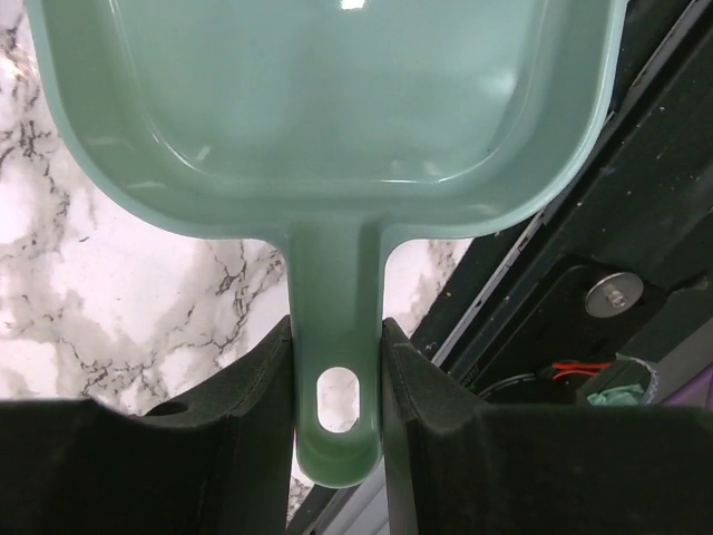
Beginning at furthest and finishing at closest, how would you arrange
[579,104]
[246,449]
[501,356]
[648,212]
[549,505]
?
1. [501,356]
2. [648,212]
3. [579,104]
4. [246,449]
5. [549,505]

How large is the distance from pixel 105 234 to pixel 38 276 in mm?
41

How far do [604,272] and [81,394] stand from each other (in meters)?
0.288

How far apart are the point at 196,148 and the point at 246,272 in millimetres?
84

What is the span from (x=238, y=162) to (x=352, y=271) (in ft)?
0.159

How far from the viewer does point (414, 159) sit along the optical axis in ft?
0.434

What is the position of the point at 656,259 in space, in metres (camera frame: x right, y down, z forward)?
(0.150, -0.007, 0.219)

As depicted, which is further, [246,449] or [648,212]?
[648,212]

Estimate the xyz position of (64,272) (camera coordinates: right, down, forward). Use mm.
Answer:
(-131, 0, 192)

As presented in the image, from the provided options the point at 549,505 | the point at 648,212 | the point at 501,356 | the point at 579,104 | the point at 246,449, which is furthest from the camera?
the point at 501,356

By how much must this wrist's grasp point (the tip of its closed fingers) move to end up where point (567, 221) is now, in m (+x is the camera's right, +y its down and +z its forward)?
(0.104, -0.043, 0.055)

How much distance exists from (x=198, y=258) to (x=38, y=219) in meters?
0.064

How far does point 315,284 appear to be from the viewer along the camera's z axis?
11.6 cm

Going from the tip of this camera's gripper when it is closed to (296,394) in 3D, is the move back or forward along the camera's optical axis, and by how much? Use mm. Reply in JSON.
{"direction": "back", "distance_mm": 29}

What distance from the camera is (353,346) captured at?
12.0 cm

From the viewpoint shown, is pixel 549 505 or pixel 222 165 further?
pixel 222 165

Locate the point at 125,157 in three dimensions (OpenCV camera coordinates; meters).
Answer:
(-0.061, -0.030, 0.113)

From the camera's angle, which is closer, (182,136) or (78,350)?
(182,136)

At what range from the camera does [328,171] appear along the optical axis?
0.431 ft

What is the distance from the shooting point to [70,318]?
0.208 m

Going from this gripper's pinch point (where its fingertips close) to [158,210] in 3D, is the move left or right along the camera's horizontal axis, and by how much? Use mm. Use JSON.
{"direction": "left", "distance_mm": 44}

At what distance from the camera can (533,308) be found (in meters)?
0.231

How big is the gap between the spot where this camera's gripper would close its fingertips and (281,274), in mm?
66

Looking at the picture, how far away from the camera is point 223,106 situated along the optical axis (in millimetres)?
124

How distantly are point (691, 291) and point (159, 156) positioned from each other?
0.261 m

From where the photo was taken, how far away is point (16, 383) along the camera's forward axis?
0.231 m

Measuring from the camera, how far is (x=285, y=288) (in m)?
0.210
